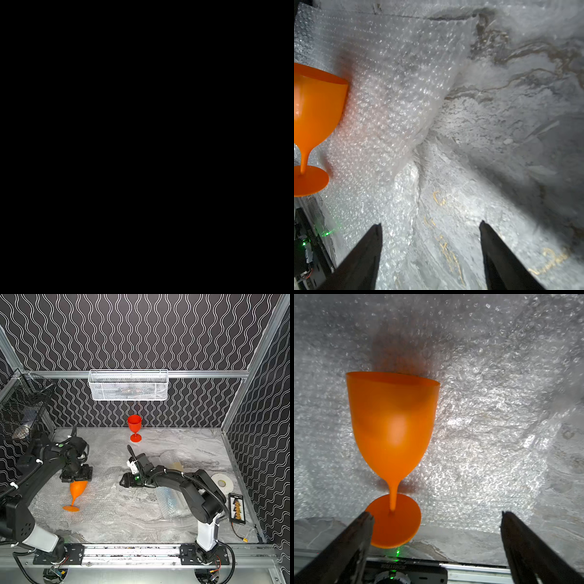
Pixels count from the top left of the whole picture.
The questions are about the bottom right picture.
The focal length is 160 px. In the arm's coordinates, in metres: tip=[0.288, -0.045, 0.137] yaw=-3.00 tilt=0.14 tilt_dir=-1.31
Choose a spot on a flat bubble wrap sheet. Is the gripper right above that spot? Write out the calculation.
Flat bubble wrap sheet: at (486, 407)
Spot straight below the gripper: (440, 439)
Error right in the picture ~ 0.057 m
Error up in the picture ~ 0.041 m
Picture right, in the arm's axes = (cos(yaw), sin(yaw)) = (cos(-3.00), sin(-3.00)) = (-0.990, -0.141)
Picture up, in the arm's axes = (-sin(yaw), cos(yaw)) = (0.141, -0.990)
Move = error right * picture right + error up * picture up = 0.057 * (-0.990, -0.141) + 0.041 * (0.141, -0.990) = (-0.051, -0.049) m
Target = tip + move = (0.288, -0.045) + (-0.051, -0.049) = (0.237, -0.094) m
Distance to move = sqrt((-0.051)**2 + (-0.049)**2) = 0.071 m
Lined up (within 0.02 m)? 0.071 >= 0.02, so no
